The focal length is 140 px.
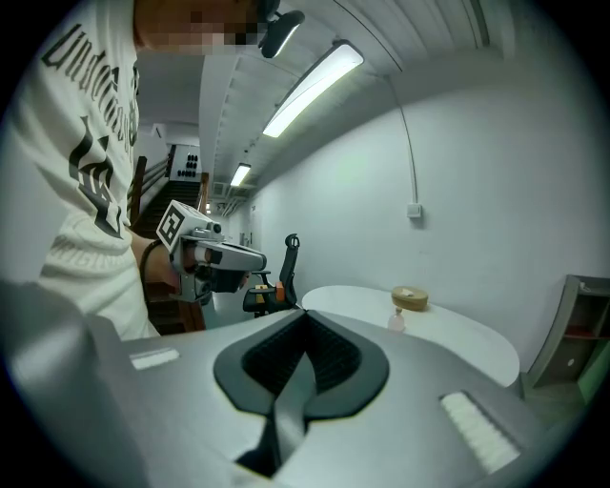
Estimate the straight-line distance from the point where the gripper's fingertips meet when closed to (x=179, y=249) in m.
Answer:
0.22

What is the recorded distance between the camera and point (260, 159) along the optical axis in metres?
2.72

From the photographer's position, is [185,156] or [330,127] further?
[185,156]

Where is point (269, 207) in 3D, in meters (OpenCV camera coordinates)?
(-0.778, -0.702, 2.946)

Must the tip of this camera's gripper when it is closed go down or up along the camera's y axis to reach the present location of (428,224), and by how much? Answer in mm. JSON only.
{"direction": "up", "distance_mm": 155}

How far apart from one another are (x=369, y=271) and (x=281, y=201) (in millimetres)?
1882

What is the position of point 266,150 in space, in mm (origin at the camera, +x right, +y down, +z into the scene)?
(-730, -1661, 2346)

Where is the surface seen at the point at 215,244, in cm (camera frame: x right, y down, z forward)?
(-14.8, 0.6, 21.4)

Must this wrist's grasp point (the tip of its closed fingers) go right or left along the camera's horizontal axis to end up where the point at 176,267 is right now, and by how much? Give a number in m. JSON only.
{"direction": "left", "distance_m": 0.210}

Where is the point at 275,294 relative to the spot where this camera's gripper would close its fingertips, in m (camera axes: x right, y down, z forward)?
(-0.334, 0.562, 1.444)

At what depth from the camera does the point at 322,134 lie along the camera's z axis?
1541 millimetres

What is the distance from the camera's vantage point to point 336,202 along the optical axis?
1410 mm

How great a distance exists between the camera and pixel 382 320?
64.3 cm

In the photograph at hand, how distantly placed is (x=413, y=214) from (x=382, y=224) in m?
0.25

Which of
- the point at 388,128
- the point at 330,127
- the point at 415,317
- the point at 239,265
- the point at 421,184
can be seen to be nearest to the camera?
the point at 239,265

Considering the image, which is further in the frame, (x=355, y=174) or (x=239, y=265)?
(x=355, y=174)

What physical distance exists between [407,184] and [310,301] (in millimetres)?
1041

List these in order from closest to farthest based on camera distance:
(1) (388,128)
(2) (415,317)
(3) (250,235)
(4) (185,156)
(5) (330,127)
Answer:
(2) (415,317) → (1) (388,128) → (5) (330,127) → (3) (250,235) → (4) (185,156)

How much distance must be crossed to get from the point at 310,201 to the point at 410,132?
1.27 meters

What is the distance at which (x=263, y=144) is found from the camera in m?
2.16

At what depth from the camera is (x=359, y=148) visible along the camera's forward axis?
1141 mm

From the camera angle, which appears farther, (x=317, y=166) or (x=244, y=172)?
(x=244, y=172)

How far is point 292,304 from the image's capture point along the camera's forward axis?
57.44 inches

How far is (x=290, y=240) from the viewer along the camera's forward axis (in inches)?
60.53

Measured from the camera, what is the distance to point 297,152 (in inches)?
78.61

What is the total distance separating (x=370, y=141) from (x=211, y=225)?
136.7 centimetres

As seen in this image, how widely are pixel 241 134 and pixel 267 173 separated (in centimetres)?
123.1
